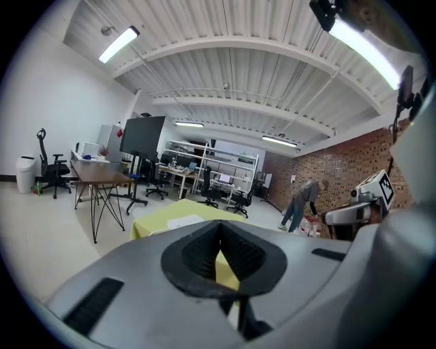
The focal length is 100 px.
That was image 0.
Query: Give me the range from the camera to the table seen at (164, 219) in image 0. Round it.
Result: 0.5 m
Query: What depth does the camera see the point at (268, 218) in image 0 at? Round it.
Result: 2.9 m
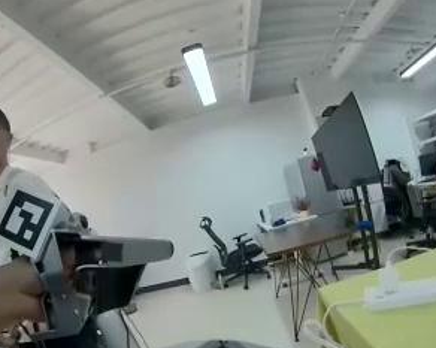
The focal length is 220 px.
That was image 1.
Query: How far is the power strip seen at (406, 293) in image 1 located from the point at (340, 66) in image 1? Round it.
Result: 3.6 m
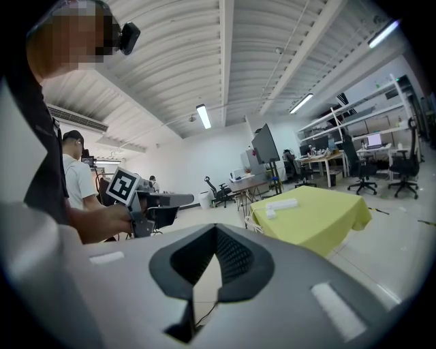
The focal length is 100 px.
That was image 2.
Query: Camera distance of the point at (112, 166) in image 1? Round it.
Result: 3.8 m
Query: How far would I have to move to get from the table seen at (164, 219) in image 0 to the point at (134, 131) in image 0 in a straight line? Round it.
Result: 1.9 m
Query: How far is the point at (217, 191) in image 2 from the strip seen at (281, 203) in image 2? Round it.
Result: 2.8 m
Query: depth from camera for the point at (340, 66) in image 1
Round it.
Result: 3.1 m
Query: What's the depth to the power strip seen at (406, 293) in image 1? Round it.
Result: 0.4 m
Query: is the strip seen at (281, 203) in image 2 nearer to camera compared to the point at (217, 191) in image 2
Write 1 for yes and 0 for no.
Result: 1
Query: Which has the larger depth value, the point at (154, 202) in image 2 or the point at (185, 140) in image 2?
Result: the point at (185, 140) in image 2
